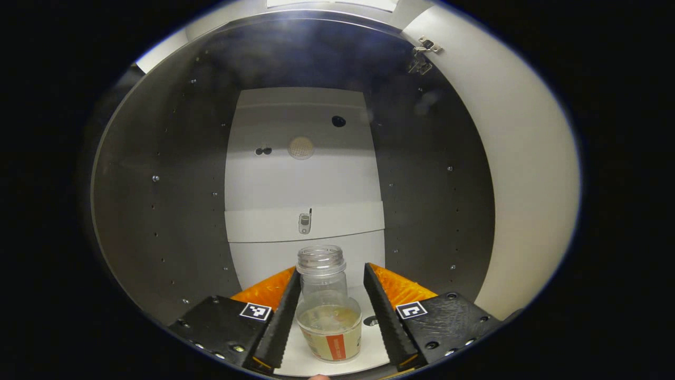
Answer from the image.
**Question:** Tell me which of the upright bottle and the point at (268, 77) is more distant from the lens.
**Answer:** the point at (268, 77)

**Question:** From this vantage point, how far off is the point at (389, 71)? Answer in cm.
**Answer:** 25.7 centimeters

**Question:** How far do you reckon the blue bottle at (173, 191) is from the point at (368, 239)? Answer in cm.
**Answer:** No blue bottle in view, so I can't say.

